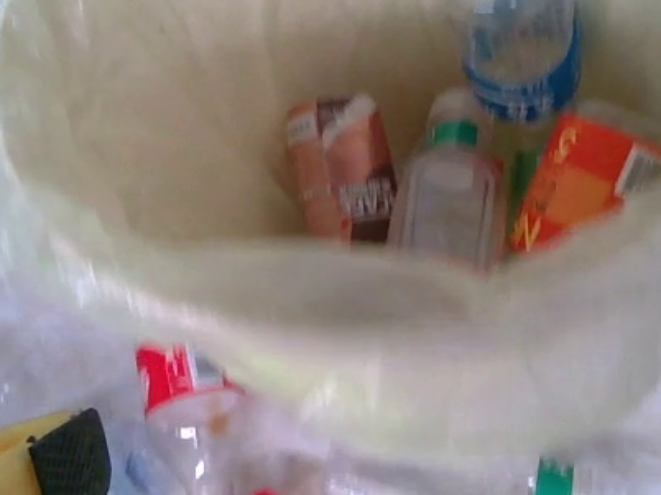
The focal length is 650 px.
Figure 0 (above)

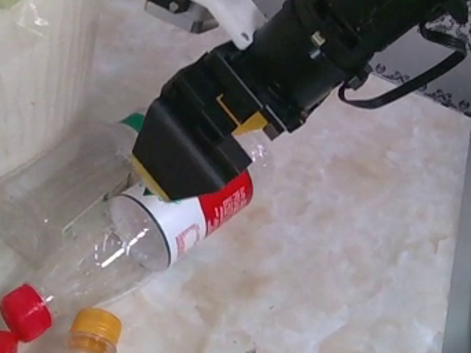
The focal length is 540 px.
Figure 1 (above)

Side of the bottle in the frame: left.
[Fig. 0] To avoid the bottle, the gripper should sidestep left.
